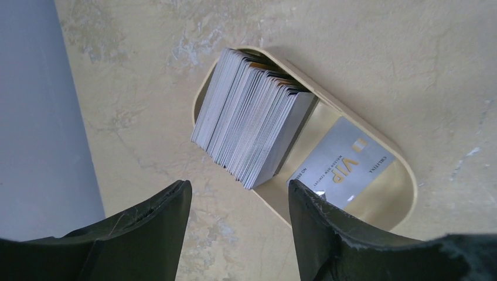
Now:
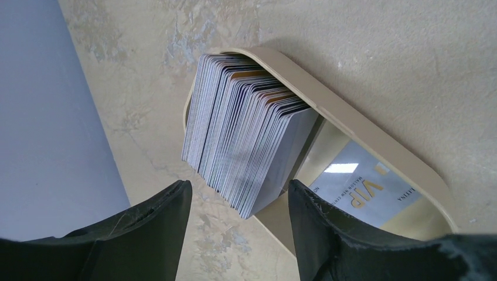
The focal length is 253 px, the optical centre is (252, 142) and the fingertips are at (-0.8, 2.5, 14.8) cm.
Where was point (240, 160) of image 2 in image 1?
[251, 132]
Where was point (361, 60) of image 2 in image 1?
[341, 64]
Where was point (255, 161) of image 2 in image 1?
[266, 130]
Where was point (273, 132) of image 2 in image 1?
[282, 106]
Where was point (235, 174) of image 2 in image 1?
[246, 144]
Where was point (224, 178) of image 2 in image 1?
[234, 151]
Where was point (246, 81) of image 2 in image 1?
[260, 69]
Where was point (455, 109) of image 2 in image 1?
[406, 100]
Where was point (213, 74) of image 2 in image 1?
[233, 63]
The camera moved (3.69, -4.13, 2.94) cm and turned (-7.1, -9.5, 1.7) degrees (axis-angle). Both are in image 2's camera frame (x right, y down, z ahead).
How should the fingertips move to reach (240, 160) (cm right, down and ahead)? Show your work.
Same point in image 1: (251, 132)
Lens distortion: small
With the camera's turn undone = (251, 132) rotated by (7.1, 9.5, -1.7) degrees = (293, 99)
Shift in y = 99 − 160 = -61 px
Pixels from centre = 99 − 142 = -43 px
Depth = (focal length × move down − pixels from centre × move ahead) ÷ shift = (253 × (-4.13) − (-43) × 2.94) ÷ (-61) = (-1044.89 − (-126.42)) ÷ (-61) = -918.47 ÷ (-61) = 15.1 cm
Right of the camera = (x − centre x) × depth ÷ focal length = (240 − 252) × 15.1 ÷ 253 = -0.7 cm
Down from the camera = (y − centre y) × depth ÷ focal length = (160 − 142) × 15.1 ÷ 253 = 1.1 cm
Offset = (right, down, depth) − fingertips = (-0.7, 1.1, 15.1) − (-0.8, 2.5, 14.8) = (0.1, -1.4, 0.3) cm
Between the fingers? maybe
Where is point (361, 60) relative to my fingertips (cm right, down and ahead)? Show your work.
Same point in image 1: (341, 64)
Lens distortion: small
With the camera's turn undone = (341, 64) rotated by (7.1, 9.5, -1.7) degrees = (395, 16)
Shift in y = 16 − 60 = -44 px
Pixels from centre = 16 − 142 = -126 px
Depth = (focal length × move down − pixels from centre × move ahead) ÷ shift = (253 × (-4.13) − (-126) × 2.94) ÷ (-44) = (-1044.89 − (-370.44)) ÷ (-44) = -674.45 ÷ (-44) = 15.3 cm
Right of the camera = (x − centre x) × depth ÷ focal length = (361 − 252) × 15.3 ÷ 253 = 6.6 cm
Down from the camera = (y − centre y) × depth ÷ focal length = (60 − 142) × 15.3 ÷ 253 = -5.0 cm
Offset = (right, down, depth) − fingertips = (6.6, -5.0, 15.3) − (-0.8, 2.5, 14.8) = (7.4, -7.5, 0.5) cm
Between the fingers? no
